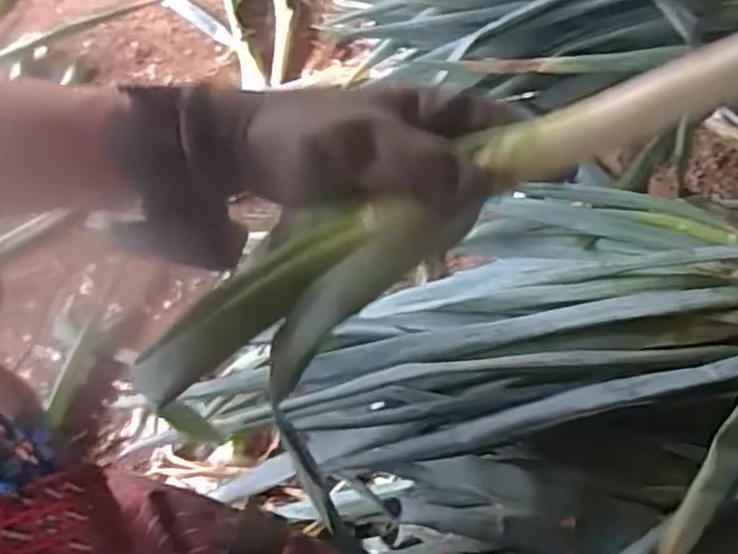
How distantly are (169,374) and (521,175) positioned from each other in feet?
0.70

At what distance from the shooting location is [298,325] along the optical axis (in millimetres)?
370

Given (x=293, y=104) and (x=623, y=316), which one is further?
(x=623, y=316)

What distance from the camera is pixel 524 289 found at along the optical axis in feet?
2.00

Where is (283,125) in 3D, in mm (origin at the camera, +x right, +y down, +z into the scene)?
(-39, -74, 355)

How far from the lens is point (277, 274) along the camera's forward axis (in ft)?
1.23

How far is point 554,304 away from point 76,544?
0.42 meters

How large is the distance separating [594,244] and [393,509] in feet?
1.08

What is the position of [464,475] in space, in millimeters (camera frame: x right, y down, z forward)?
(81, 162, 567)

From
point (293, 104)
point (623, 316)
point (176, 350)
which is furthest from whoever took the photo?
point (623, 316)

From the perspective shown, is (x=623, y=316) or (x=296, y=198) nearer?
(x=296, y=198)

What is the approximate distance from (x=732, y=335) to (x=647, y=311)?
0.249 ft

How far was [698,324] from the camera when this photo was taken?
556 millimetres

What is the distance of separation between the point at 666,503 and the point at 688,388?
0.287 ft

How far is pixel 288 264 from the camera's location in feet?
1.22

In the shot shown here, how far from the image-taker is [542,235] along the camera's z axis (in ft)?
2.34

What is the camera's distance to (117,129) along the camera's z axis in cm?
38.9

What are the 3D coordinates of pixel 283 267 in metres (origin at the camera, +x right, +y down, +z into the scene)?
(-0.042, -0.005, 0.374)

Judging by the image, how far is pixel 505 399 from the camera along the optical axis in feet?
1.74

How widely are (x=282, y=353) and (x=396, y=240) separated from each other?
8.8cm

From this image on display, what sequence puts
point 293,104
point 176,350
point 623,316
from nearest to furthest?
point 293,104 < point 176,350 < point 623,316

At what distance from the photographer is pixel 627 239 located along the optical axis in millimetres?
682

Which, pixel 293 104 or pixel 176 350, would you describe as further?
pixel 176 350
